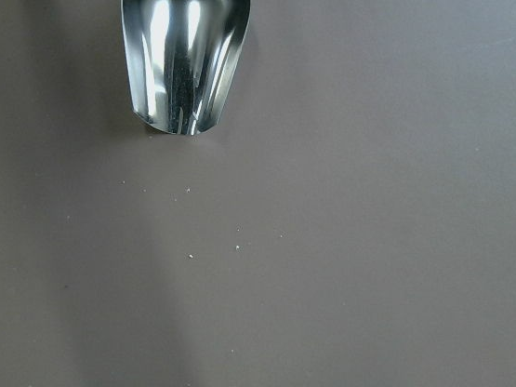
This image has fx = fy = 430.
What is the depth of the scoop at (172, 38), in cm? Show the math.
Physical span ≈ 9.1 cm
Endpoints: (124, 38), (244, 38)
Apparent span = 244 - 124 = 120 px
Depth = focal length * physical span / apparent span = 430 * 9.1 / 120 = 32.6 cm
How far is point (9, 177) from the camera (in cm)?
35.4
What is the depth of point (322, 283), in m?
0.363
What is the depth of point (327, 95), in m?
0.362
